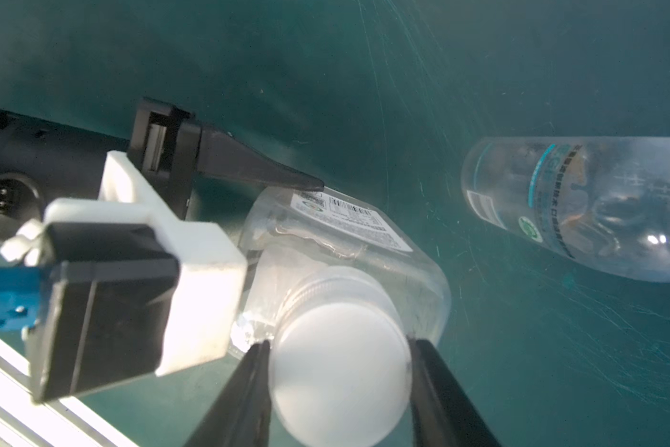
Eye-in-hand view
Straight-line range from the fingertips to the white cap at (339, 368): 0.5 in.
